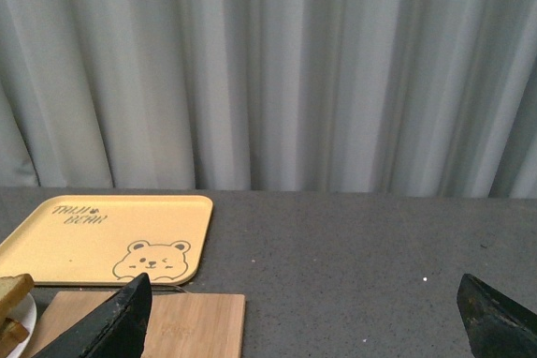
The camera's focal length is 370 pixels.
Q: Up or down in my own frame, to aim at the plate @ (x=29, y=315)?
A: Go down.
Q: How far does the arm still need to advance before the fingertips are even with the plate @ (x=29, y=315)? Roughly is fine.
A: Roughly 22 centimeters ahead of the tips.
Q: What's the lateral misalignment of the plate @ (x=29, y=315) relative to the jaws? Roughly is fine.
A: About 28 centimeters to the left, I think.
